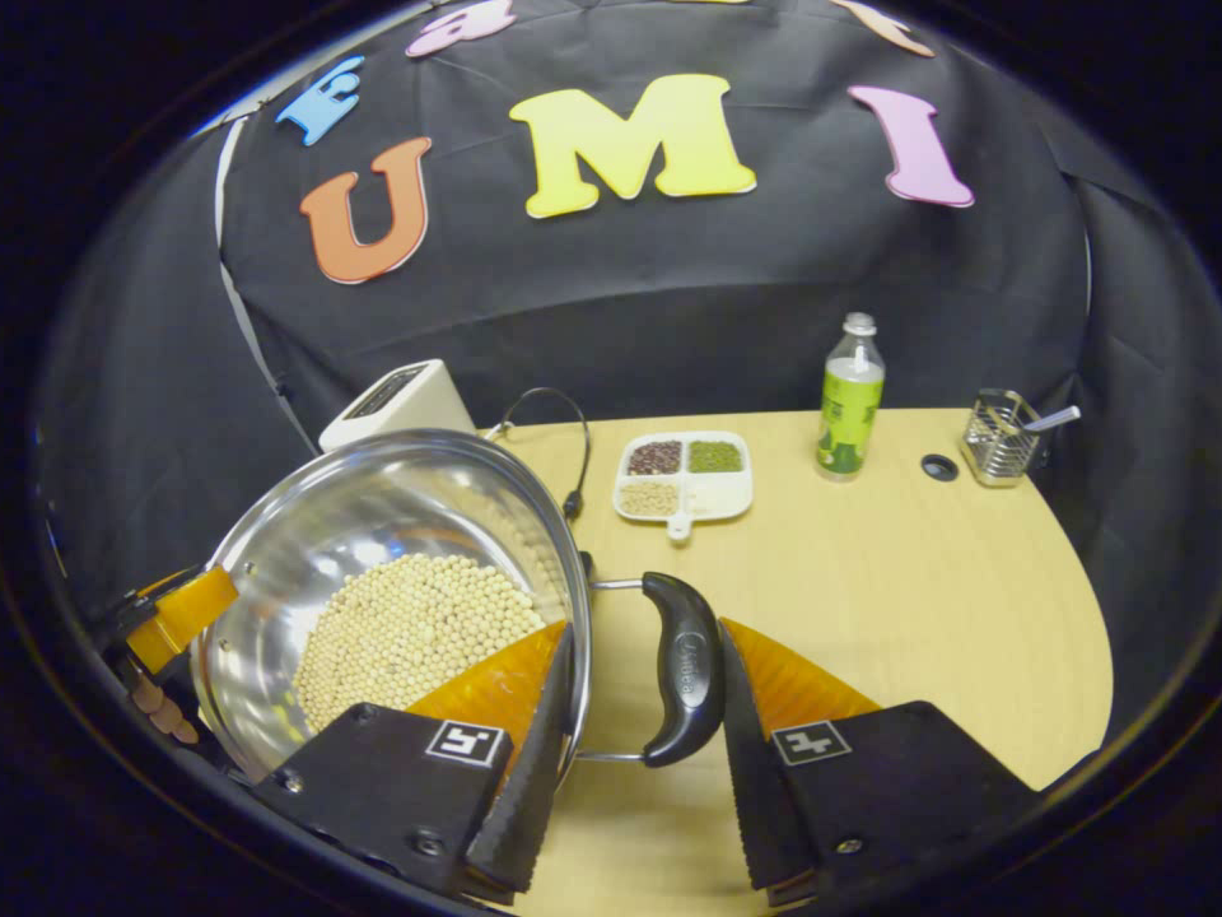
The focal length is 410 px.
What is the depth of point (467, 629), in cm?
17.8
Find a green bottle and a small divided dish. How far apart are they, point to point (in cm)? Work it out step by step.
Green bottle: pixel (853, 380), depth ≈ 36.8 cm
Small divided dish: pixel (712, 492), depth ≈ 45.6 cm
Offset across the image ≈ 19.0 cm
Depth offset = 45.6 − 36.8 = 8.8 cm
Total distance = √(offset across the image² + depth offset²) = √(19.0² + 8.8²) = 20.9 cm
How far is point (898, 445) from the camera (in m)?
0.48
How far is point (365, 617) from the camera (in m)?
0.18
